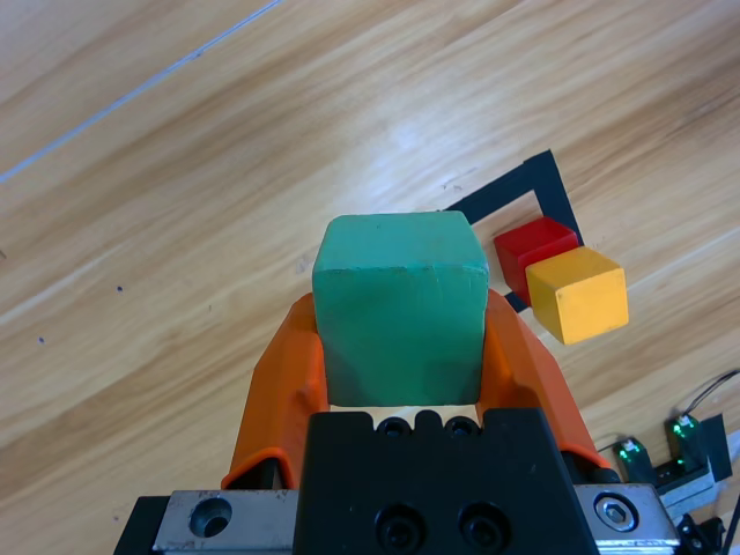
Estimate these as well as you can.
### If you measured from the camera, would the point at (513, 294) or the point at (120, 83) be closer?
The point at (120, 83)

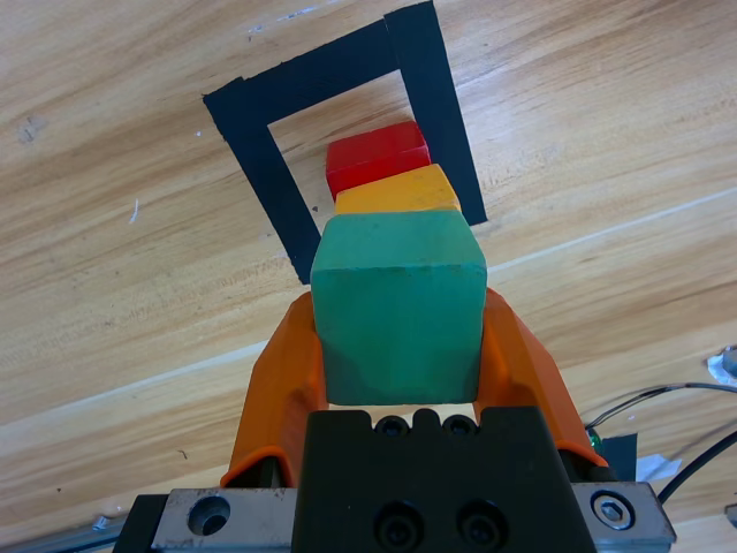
### If you measured from the camera, would the point at (318, 161) or the point at (600, 495) be closer?
The point at (600, 495)

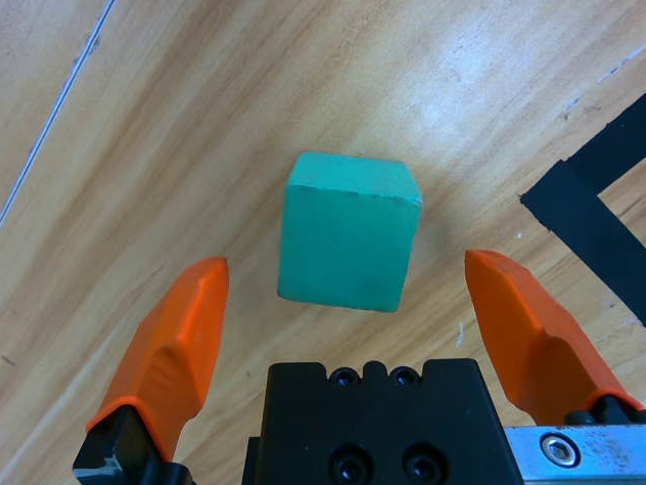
### If you measured from the camera, would the point at (66, 449) or the point at (643, 399) be closer?
The point at (643, 399)

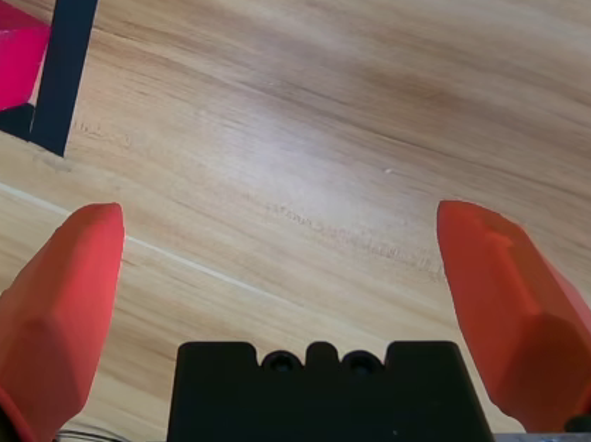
### If you measured from the camera, would the point at (539, 181) or the point at (279, 295) be closer?
The point at (539, 181)

